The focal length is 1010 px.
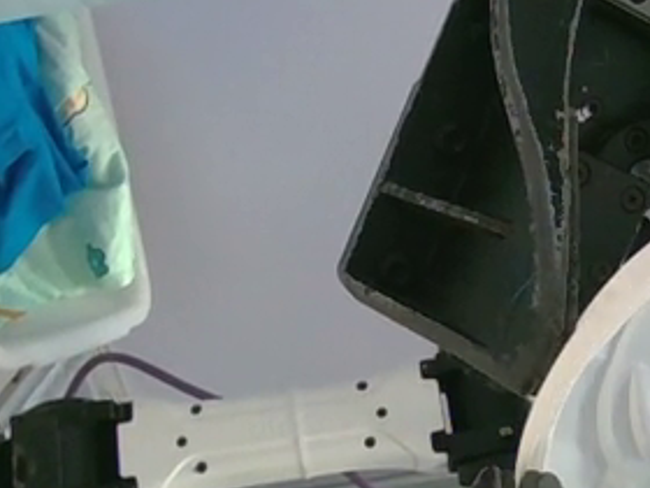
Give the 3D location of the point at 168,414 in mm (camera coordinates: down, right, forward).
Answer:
(104, -92, 629)

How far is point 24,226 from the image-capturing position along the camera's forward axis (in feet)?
2.468

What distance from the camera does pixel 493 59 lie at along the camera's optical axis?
21.6 centimetres

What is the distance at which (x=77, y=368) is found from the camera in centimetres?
90.2

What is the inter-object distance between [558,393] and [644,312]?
1.8 centimetres

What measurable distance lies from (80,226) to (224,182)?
15.3 centimetres

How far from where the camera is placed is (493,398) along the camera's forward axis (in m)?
0.592

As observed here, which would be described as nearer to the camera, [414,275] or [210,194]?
[414,275]

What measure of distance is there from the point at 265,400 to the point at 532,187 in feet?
1.534

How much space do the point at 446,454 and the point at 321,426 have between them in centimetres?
7.8

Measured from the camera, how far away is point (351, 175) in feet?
2.923

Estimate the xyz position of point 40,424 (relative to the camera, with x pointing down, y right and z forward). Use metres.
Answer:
(0.109, -0.165, 0.631)

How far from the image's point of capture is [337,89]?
2.839 ft

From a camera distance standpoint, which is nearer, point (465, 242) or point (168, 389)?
point (465, 242)

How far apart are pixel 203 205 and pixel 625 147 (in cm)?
69.7

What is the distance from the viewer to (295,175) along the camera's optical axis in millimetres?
898

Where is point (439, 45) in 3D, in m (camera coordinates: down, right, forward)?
(-0.042, 0.025, 0.219)

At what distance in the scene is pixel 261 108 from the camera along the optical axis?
88.0 centimetres

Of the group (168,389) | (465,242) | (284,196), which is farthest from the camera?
(168,389)

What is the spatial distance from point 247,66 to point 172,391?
32.4 cm

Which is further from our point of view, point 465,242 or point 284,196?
point 284,196

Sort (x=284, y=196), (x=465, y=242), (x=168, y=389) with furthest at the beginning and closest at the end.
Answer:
1. (x=168, y=389)
2. (x=284, y=196)
3. (x=465, y=242)

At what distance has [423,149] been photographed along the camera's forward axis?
8.62 inches
